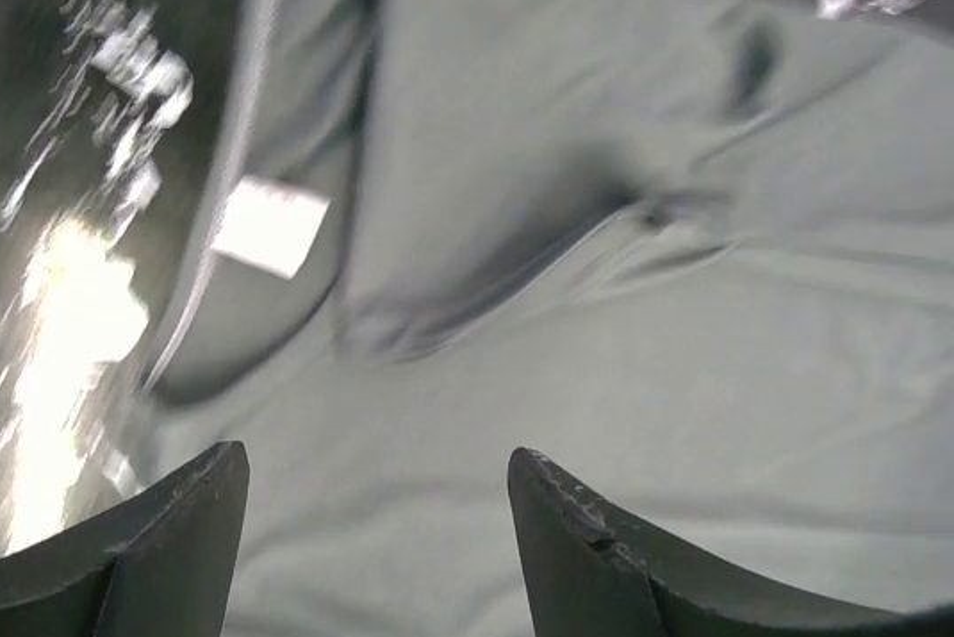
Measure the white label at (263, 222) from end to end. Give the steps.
True span ≈ 3.3 cm
Edge pixels: (225, 207), (313, 241)
Apparent span = √((313 − 225)² + (241 − 207)²) = 94 px
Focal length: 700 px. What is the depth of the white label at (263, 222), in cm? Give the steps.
Distance from the camera = focal length × true span ÷ apparent span = 700 × 3.3 ÷ 94 = 24.6 cm
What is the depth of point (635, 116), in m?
0.27
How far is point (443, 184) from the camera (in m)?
0.26
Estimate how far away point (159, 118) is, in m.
0.23
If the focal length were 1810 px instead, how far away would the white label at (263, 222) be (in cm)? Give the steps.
Distance from the camera = focal length × true span ÷ apparent span = 1810 × 3.3 ÷ 94 = 63.5 cm
